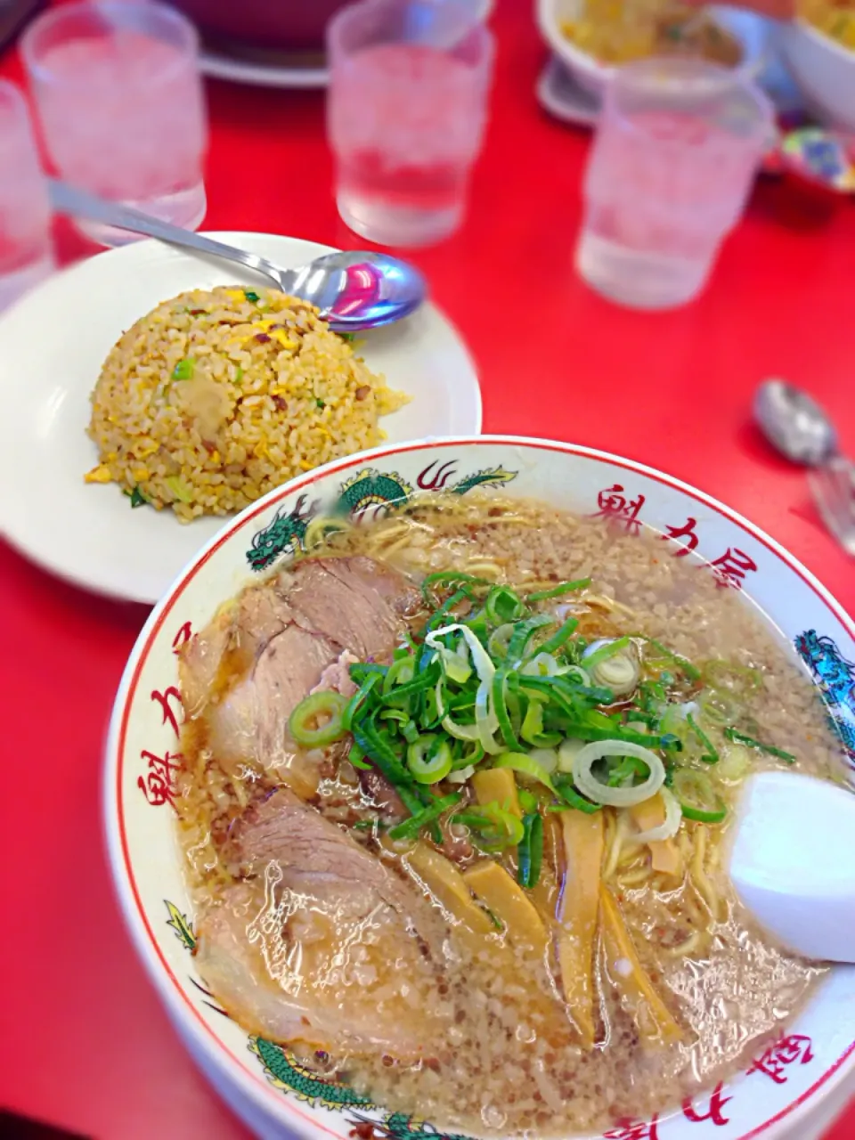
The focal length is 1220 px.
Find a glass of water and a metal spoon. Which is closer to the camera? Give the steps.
Glass of water: at (670, 179), depth ≈ 53.5 cm
Metal spoon: at (314, 281), depth ≈ 44.6 cm
Compare the depths: 44.6 < 53.5
Closer to the camera: metal spoon
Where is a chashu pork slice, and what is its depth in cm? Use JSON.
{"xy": [324, 941], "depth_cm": 34.7}
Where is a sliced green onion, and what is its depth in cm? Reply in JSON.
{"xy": [617, 793], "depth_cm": 35.5}
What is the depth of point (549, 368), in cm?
51.3
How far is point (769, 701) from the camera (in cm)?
39.4
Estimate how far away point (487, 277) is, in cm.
52.4
